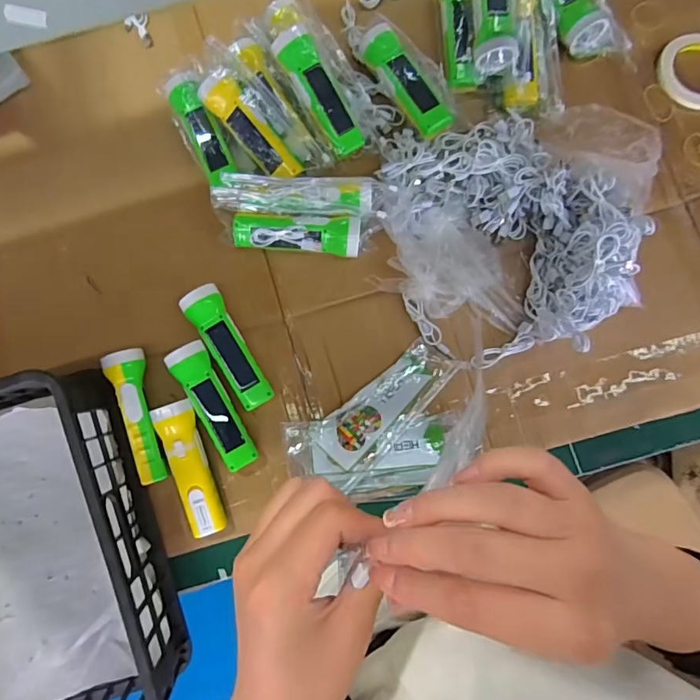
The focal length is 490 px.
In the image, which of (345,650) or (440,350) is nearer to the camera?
(345,650)

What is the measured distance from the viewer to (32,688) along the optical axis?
1.902ft

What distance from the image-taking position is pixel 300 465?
0.619m

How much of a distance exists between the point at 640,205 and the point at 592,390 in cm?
23.1

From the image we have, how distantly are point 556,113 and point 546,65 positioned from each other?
0.072m

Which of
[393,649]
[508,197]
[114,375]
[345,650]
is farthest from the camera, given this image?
[508,197]

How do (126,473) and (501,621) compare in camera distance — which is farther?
(126,473)

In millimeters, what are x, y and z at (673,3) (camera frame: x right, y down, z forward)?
(465, -506, 749)

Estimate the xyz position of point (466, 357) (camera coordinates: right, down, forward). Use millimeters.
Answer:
(149, 9, 662)

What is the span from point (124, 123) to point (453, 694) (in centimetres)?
79.2

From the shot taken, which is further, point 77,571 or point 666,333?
point 666,333

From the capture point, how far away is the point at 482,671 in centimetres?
29.3

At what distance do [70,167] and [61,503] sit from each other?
0.479 metres

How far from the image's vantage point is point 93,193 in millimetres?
690

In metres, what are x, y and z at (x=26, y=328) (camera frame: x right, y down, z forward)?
(-0.451, -0.029, 0.632)

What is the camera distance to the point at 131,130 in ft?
2.317

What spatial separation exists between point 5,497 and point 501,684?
0.611 metres

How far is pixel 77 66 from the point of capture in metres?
0.681

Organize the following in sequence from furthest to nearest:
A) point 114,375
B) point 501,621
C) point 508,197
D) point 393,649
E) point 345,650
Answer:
point 508,197 → point 114,375 → point 393,649 → point 345,650 → point 501,621

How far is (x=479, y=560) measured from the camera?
19.4 cm

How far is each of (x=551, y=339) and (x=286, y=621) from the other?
53.2 centimetres

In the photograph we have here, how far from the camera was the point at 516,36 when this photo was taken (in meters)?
0.671

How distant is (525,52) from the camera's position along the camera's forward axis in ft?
2.181
